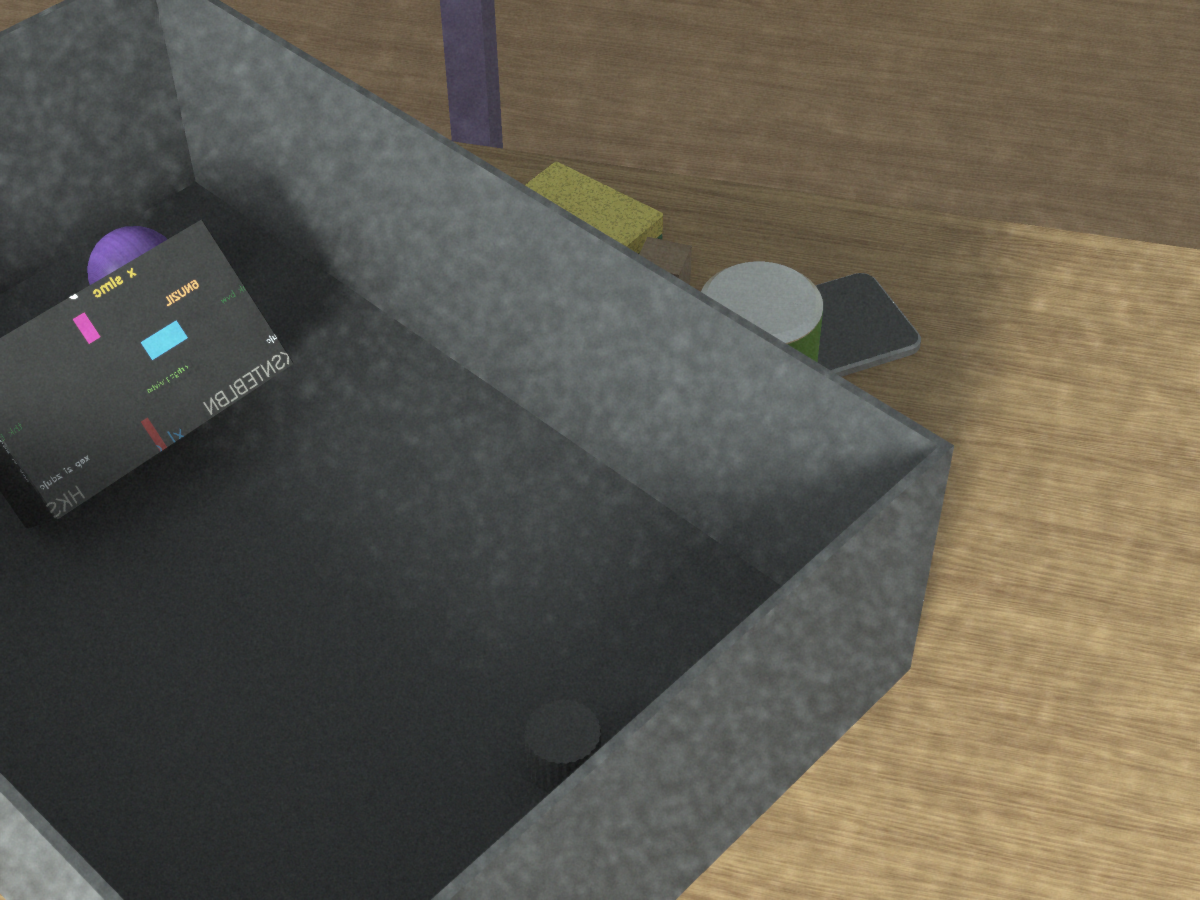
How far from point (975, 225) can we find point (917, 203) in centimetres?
147.8

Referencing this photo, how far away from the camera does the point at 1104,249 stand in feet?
3.818

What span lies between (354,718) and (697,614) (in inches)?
7.43

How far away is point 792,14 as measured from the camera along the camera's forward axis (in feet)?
9.730

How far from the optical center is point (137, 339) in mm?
983

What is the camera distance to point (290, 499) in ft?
3.338

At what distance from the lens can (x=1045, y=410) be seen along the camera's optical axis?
1.065 m

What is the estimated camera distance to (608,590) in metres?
0.970

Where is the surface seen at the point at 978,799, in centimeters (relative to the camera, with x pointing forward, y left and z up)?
(88.3, -18.6, -17.2)

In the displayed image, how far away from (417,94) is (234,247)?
5.608 ft

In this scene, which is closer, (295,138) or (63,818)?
(63,818)

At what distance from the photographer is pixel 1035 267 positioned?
1152mm

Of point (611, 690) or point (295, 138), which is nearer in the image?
point (611, 690)

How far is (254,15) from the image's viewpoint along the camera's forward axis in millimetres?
2977

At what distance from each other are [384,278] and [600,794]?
47.4 cm

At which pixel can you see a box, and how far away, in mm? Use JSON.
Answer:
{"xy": [126, 372], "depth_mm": 977}

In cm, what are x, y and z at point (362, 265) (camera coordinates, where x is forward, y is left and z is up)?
(111.1, 14.7, 11.4)

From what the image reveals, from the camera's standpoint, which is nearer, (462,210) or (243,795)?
(243,795)
